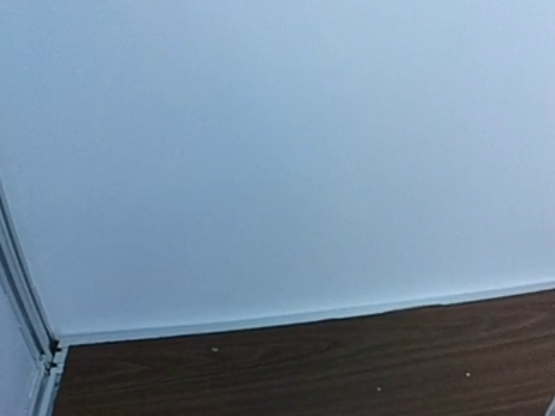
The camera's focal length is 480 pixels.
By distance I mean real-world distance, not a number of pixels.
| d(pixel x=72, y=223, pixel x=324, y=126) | 31.8 cm |
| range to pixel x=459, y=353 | 53.4 cm |
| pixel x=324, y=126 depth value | 52.8 cm |
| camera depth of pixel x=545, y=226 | 62.2 cm |
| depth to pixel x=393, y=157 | 55.2 cm |
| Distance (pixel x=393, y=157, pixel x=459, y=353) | 25.6 cm |
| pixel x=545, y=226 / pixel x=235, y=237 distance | 44.8 cm |
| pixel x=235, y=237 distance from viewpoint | 57.6 cm |
